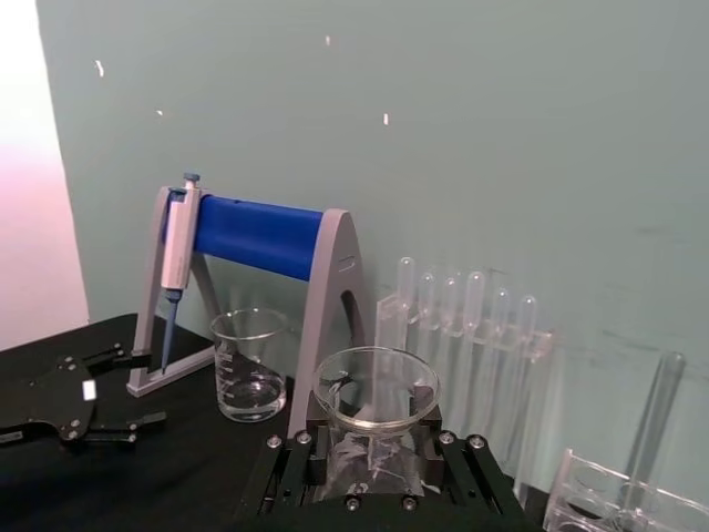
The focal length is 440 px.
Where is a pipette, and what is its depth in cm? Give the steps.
Position in the image: (185, 198)
Edge pixels: (162, 371), (188, 173)
Apparent size = √((188 - 162)² + (371 - 173)²) = 200 px
True size ≈ 23.6 cm
Depth = focal length × true size / apparent size = 440 × 23.6 / 200 = 51.9 cm
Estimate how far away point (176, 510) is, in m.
0.40
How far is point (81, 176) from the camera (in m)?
0.90
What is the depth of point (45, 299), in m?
0.94
